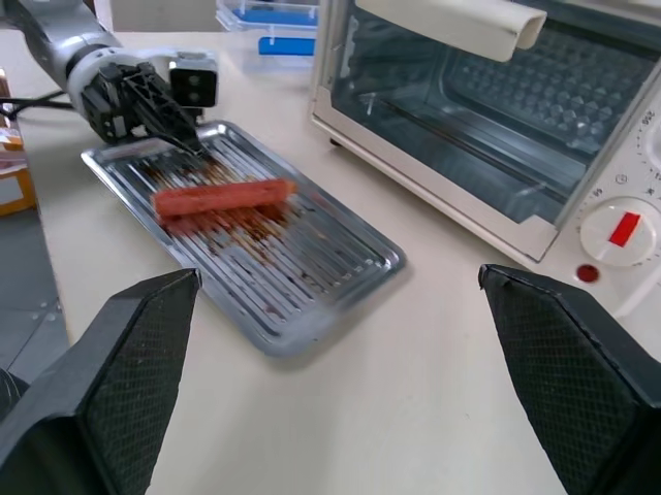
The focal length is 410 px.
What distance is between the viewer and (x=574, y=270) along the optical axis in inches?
11.30

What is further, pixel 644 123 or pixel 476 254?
pixel 476 254

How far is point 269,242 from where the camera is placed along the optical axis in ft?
0.986

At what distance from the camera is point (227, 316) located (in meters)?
0.249

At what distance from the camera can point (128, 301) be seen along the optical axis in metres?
0.075

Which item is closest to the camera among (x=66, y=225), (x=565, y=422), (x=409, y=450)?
(x=565, y=422)

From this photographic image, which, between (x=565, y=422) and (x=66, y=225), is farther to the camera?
(x=66, y=225)

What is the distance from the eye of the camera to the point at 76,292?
245mm

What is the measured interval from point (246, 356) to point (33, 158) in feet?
0.892

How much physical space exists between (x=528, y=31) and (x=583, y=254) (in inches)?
5.95

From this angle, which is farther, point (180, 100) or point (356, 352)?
point (180, 100)

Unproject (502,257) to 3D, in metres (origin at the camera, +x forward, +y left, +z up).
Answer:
(0.338, -0.147, -0.008)

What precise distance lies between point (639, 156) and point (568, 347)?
23.6 centimetres

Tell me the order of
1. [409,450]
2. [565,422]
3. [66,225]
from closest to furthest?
1. [565,422]
2. [409,450]
3. [66,225]

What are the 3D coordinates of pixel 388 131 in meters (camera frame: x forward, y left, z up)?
(0.390, -0.061, 0.111)

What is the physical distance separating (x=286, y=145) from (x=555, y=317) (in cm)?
38.9

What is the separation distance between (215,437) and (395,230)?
218 mm

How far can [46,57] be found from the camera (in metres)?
0.323

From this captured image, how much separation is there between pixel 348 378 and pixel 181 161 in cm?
23.9

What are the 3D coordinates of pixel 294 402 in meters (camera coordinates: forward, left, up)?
(0.215, 0.016, -0.082)

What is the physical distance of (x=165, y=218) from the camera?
0.295m

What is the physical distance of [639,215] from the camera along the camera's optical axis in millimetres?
240

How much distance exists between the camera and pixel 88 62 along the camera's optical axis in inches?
12.10
